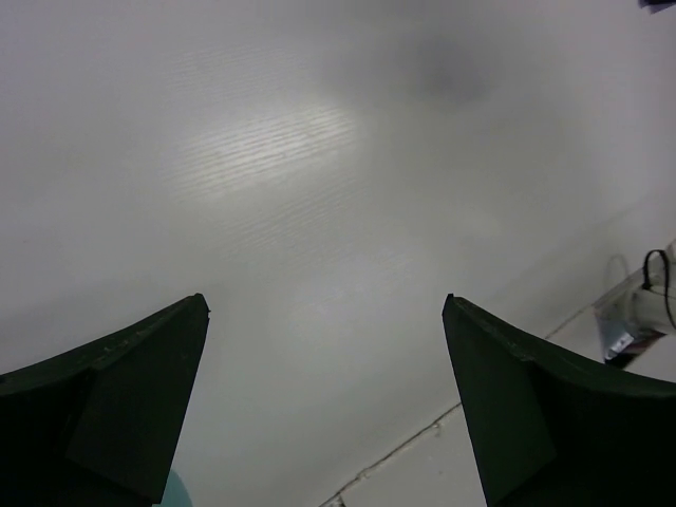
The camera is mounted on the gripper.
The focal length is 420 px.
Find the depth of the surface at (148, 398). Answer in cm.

Around 10.5cm.

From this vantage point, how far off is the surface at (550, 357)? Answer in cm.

8.7cm, roughly.

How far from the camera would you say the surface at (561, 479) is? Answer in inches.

Depth: 2.9in.

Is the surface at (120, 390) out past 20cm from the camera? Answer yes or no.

No.

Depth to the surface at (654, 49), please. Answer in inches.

About 22.3in from the camera.

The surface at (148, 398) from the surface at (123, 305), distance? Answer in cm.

Best guess: 22.4cm.

